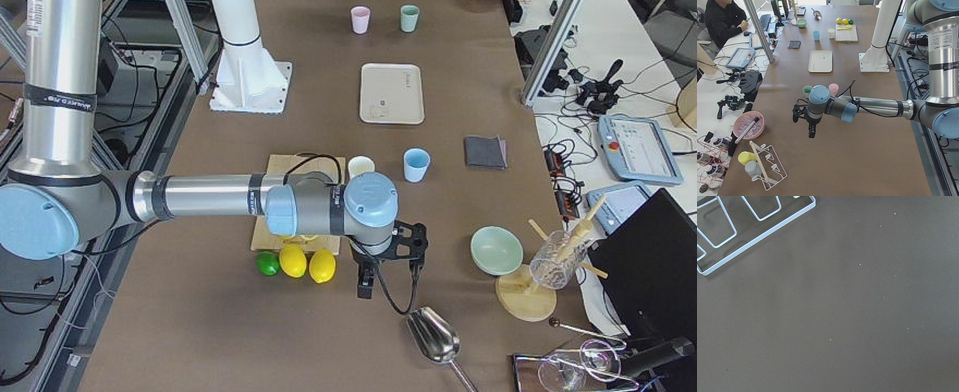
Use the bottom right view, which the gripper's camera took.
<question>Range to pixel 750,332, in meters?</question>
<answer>0.38</answer>
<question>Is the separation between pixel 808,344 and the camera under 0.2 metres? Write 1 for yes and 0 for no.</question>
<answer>0</answer>
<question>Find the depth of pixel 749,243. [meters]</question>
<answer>0.40</answer>
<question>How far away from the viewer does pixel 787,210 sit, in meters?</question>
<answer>0.42</answer>
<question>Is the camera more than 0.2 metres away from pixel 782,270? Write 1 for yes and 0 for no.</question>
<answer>1</answer>
